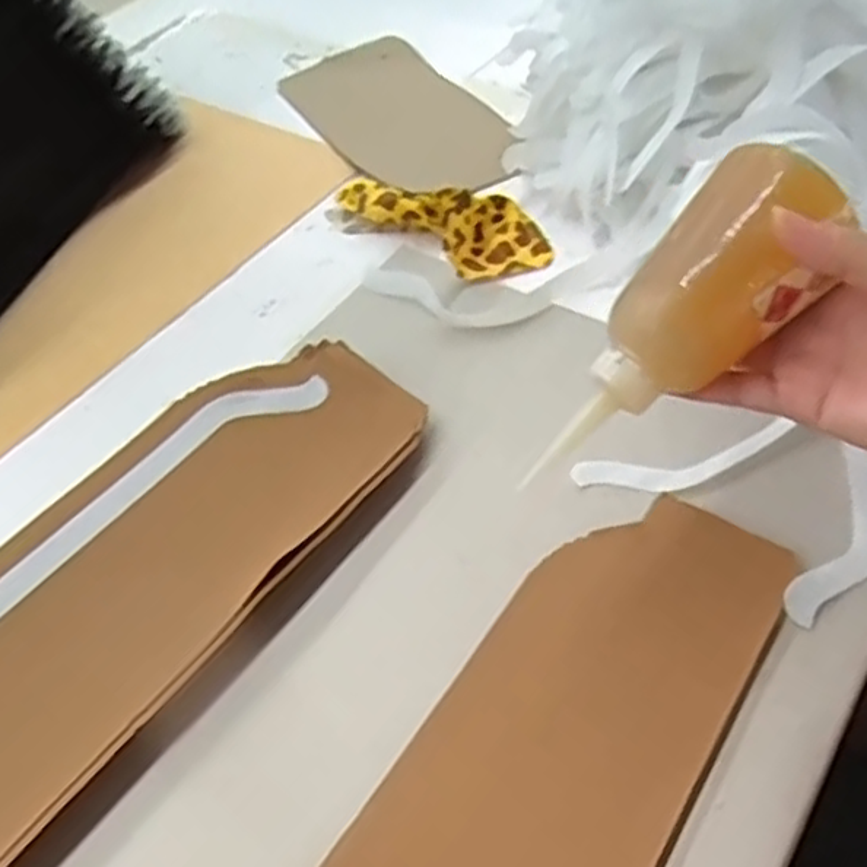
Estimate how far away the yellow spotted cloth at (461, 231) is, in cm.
62.0
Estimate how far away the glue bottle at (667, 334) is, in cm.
36.6
